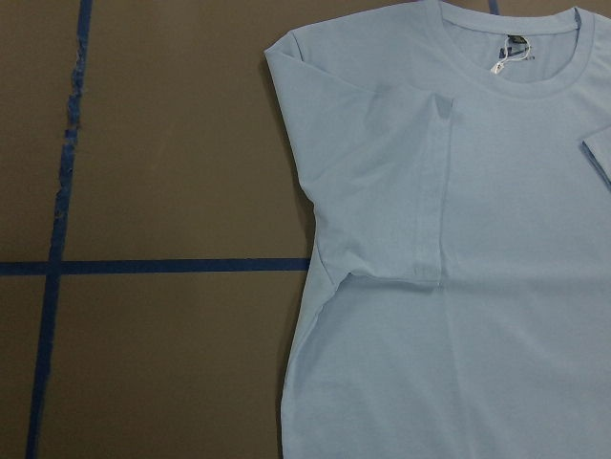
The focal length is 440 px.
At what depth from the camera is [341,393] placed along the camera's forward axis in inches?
12.82

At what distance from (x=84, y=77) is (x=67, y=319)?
20.0 centimetres

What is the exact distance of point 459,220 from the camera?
1.258 feet

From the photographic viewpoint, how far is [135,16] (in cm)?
39.6

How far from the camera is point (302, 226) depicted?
1.194ft

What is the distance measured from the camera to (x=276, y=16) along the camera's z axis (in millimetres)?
419

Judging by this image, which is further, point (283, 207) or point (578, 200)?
point (578, 200)

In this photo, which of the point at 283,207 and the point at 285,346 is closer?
the point at 285,346

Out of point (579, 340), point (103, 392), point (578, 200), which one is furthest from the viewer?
point (578, 200)

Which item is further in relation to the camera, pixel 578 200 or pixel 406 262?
pixel 578 200

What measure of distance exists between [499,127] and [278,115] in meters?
0.21

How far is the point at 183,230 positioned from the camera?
348 millimetres

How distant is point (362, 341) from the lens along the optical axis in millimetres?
338

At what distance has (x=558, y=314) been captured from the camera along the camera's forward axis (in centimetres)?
37.1

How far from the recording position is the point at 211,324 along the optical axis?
33.0 centimetres

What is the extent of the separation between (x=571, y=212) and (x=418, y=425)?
0.24m

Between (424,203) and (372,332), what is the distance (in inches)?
4.79

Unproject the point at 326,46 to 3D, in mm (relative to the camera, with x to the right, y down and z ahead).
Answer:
(20, -174, 417)

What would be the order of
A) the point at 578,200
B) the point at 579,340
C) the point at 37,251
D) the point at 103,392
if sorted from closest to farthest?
the point at 103,392 < the point at 37,251 < the point at 579,340 < the point at 578,200

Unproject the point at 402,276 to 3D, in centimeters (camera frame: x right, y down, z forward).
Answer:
(7.8, 3.6, 35.8)

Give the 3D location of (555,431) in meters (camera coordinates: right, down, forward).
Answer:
(0.193, 0.154, 0.342)

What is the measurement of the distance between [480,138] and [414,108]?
6.7 cm

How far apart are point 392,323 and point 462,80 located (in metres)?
0.25
